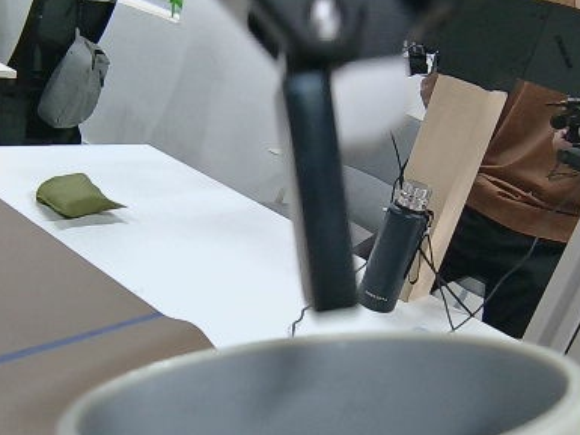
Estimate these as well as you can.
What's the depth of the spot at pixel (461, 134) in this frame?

~3.9 feet

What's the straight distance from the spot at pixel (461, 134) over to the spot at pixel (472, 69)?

~0.3 feet

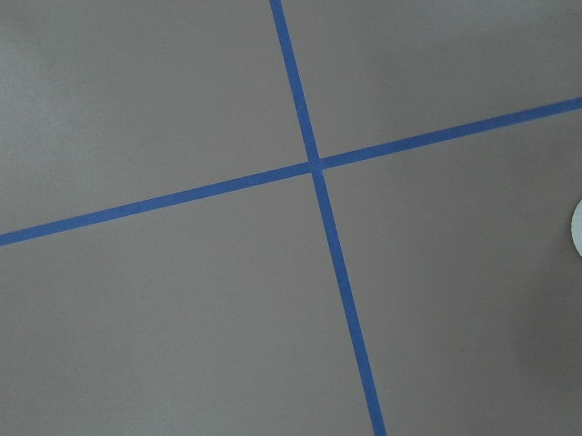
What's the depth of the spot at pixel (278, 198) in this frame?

~1.2 feet

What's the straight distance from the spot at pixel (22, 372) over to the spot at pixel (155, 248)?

~0.5 feet

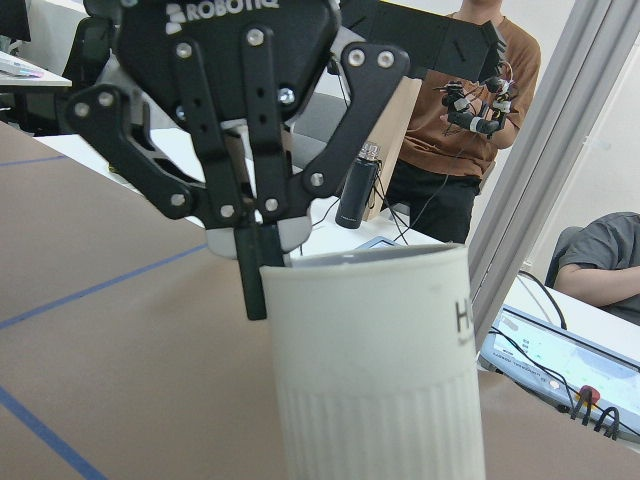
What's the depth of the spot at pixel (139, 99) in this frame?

~0.6 feet

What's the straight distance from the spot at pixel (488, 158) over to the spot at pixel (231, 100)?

~5.2 feet

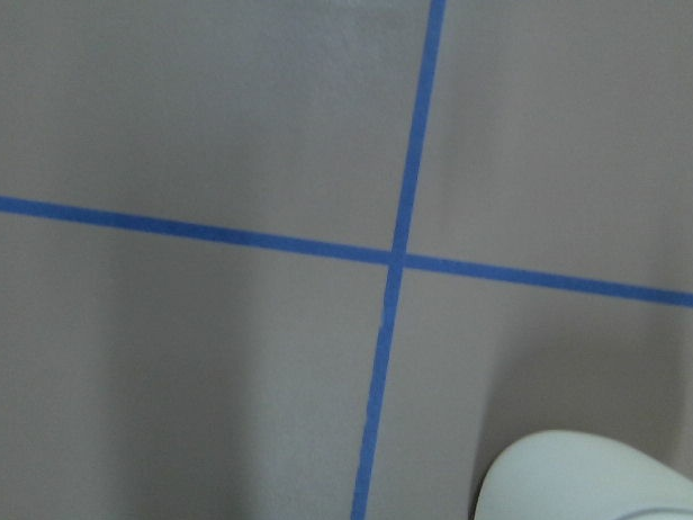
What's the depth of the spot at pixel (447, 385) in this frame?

~1.2 feet

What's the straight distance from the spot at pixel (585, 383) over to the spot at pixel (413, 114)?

~0.7 feet

